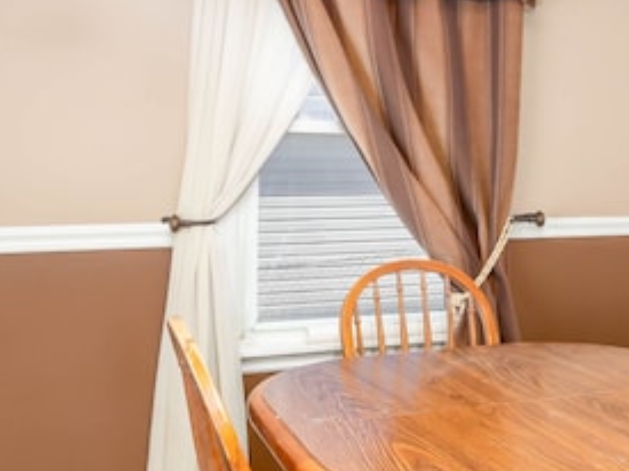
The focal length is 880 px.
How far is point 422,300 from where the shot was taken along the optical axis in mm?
2646

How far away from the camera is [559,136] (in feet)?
9.51

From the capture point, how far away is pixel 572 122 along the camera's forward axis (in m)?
2.91

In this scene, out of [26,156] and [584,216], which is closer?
[26,156]

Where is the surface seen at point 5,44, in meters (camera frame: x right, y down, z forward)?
(-0.80, -0.51, 2.43)

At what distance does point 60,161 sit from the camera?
8.15 feet

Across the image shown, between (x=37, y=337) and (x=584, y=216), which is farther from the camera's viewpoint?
(x=584, y=216)

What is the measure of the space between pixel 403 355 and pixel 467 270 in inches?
23.2

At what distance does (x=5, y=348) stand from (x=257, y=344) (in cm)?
67

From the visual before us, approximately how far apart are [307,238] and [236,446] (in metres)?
1.54

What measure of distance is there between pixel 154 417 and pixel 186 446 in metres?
0.12

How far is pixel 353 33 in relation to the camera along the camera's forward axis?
257 centimetres

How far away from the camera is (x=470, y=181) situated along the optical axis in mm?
2702

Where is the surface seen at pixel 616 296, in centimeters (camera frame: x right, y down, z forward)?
(105, 21, 298)

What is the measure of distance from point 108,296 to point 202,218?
1.07 ft

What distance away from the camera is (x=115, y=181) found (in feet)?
8.28

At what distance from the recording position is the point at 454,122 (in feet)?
8.84

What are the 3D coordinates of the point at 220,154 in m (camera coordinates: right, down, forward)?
(-0.26, -0.23, 2.53)

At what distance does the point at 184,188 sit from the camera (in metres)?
2.53

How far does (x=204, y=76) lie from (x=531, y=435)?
1.44 meters
